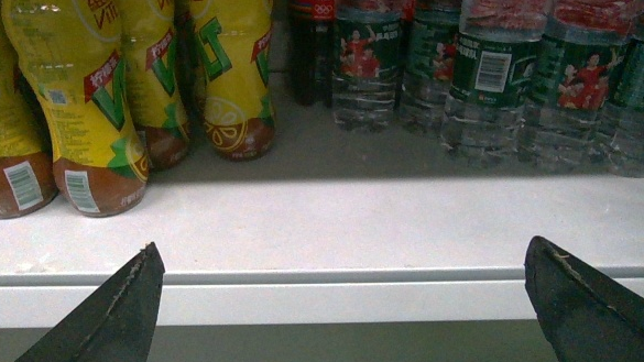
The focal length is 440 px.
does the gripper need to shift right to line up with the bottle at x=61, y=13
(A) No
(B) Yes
A

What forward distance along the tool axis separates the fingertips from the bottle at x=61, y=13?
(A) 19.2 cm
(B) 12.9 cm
A

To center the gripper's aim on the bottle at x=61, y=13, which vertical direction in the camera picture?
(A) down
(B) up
B

